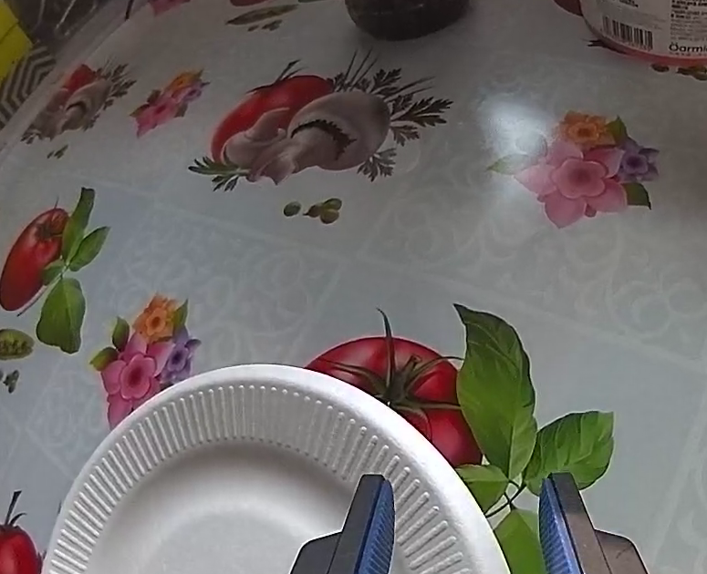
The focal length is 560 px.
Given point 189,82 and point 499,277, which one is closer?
point 499,277

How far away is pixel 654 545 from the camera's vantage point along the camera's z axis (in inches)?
4.66

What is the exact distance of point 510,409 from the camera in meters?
0.153

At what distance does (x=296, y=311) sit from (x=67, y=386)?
0.393 feet

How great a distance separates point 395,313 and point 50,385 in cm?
16.9

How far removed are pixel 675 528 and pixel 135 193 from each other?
28.0 centimetres

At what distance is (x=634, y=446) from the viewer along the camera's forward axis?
134mm

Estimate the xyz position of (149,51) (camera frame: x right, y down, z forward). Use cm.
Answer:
(-16.1, -17.9, 38.1)

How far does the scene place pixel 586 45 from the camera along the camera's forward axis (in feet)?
0.734

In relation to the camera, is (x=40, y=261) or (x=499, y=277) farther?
(x=40, y=261)

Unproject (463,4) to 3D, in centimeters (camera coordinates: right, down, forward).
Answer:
(5.0, -14.6, 25.8)

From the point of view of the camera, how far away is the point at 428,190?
0.206 metres

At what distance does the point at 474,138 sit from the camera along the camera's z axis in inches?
8.35

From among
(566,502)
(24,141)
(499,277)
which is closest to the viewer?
(566,502)

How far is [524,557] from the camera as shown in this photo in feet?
0.428

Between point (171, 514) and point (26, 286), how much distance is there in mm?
183

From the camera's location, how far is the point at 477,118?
0.218m

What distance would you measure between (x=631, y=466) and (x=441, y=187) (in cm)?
12.0

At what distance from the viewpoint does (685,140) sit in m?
0.179

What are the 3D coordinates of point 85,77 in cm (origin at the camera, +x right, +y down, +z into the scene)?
(-22.2, -17.0, 39.5)

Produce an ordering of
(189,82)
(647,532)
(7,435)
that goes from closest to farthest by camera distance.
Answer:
(647,532) < (7,435) < (189,82)

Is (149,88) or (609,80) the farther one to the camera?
(149,88)

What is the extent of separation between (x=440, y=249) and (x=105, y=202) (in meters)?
0.197
